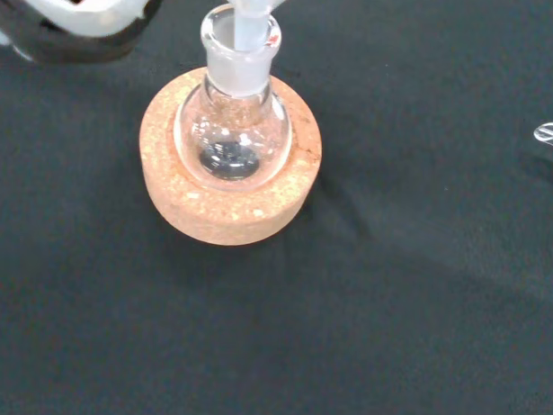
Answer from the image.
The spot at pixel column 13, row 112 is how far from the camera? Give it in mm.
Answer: 258 millimetres
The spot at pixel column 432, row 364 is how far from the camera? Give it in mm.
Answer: 242 millimetres
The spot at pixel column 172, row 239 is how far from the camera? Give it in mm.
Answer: 246 millimetres
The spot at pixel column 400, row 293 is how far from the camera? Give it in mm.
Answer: 253 millimetres
